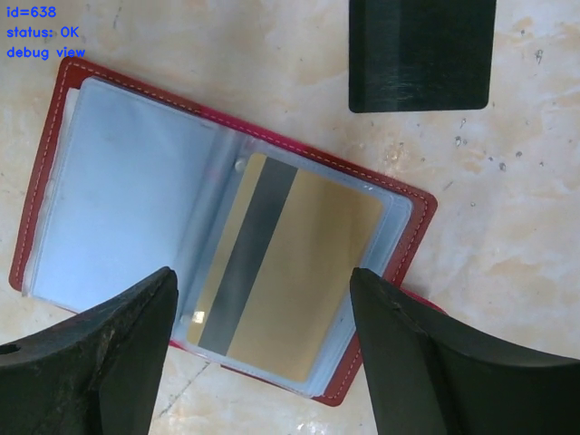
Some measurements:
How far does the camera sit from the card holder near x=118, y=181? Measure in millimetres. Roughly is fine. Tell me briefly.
153 millimeters, roughly.
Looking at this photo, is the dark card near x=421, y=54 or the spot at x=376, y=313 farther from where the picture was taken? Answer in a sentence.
The dark card near x=421, y=54 is farther.
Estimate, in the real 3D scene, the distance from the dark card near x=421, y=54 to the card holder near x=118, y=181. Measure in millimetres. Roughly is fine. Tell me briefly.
Just about 128 millimeters.
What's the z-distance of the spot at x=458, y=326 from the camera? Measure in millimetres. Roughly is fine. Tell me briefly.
Close to 90 millimeters.
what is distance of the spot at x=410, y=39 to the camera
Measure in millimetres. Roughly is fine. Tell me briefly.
149 millimeters from the camera.
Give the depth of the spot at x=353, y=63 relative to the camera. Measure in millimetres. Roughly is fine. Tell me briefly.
Roughly 151 millimeters.
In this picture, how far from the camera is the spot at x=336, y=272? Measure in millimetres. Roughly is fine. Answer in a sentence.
It's about 160 millimeters away.
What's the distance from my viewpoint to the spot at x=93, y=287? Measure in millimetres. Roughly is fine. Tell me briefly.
Estimated at 161 millimeters.
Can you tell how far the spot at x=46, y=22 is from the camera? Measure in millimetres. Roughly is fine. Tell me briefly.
149 millimeters.
